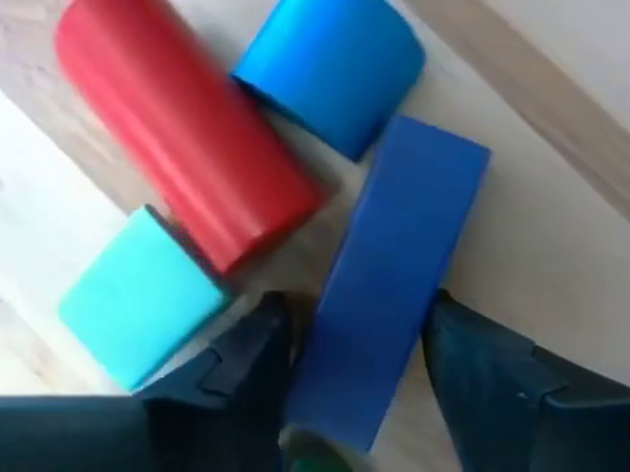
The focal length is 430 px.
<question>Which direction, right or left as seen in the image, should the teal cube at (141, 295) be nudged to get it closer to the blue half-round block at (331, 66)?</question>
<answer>Right.</answer>
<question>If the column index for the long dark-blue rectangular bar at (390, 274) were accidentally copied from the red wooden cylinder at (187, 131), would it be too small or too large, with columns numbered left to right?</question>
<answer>Too small.</answer>
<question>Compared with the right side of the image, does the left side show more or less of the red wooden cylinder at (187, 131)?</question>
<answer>More.</answer>
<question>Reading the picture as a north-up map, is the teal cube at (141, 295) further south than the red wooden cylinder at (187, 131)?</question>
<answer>Yes.</answer>
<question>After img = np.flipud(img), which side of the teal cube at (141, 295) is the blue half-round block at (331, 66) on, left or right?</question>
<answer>Right.</answer>
